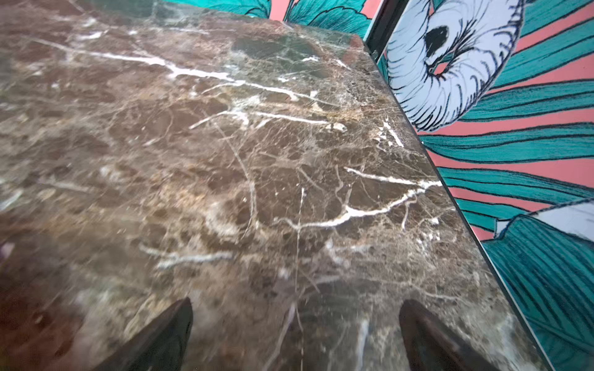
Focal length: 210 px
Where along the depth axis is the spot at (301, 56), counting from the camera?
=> 303 millimeters.
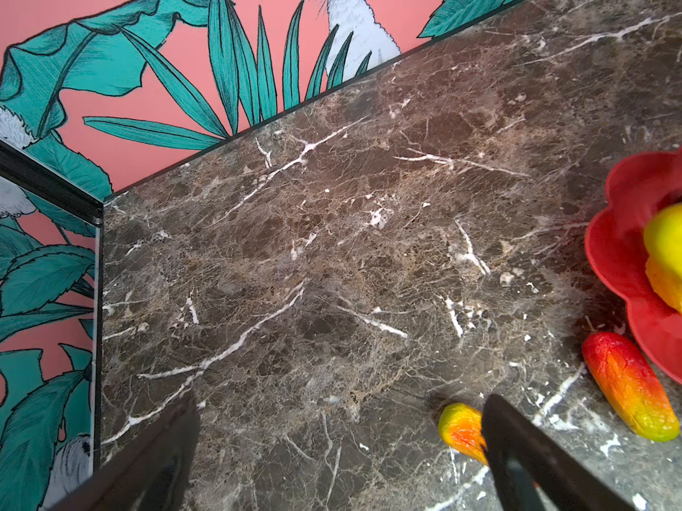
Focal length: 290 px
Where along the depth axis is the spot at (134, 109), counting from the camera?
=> 430 millimeters.
